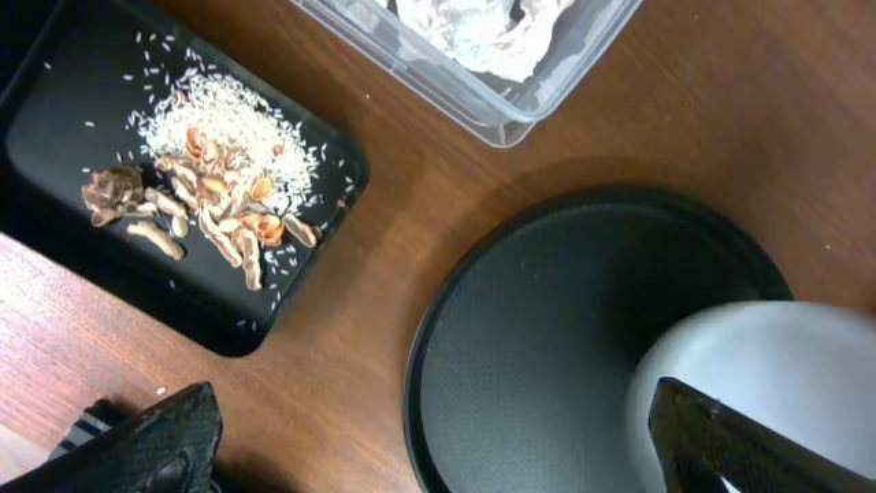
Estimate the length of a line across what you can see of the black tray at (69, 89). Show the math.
True span ~ 19.7 cm
Edges: (92, 281), (232, 60)
Apparent span = sqrt((232 - 92)**2 + (281 - 60)**2) = 262 px
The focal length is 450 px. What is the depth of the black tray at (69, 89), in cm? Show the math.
Distance = focal length * true span / apparent span = 450 * 19.7 / 262 = 33.8 cm
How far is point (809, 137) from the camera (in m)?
0.40
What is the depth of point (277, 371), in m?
0.37
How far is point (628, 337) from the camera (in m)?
0.40
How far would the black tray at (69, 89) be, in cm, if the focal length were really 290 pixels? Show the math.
Distance = focal length * true span / apparent span = 290 * 19.7 / 262 = 21.8 cm
